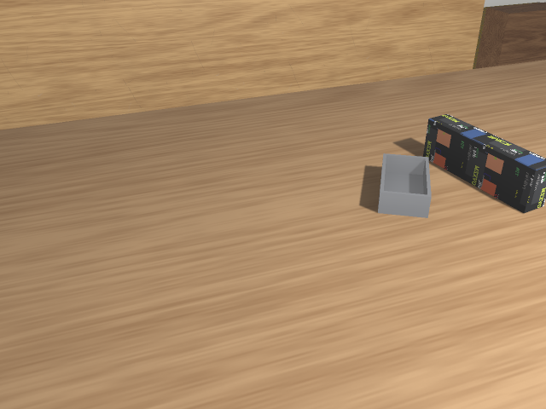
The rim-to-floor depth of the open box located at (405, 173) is 1.8 centimetres.
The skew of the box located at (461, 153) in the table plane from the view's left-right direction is 62 degrees.
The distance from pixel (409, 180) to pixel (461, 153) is 5.6 centimetres.
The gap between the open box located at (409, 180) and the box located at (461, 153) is 2.7 centimetres.
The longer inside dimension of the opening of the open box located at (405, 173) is 7.2 centimetres.
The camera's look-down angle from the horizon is 31 degrees.
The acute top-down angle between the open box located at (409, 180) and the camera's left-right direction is 78 degrees.
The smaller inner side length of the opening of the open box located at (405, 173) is 3.7 centimetres.
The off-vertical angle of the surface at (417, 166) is 0 degrees.
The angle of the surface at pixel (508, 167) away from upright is 0 degrees.
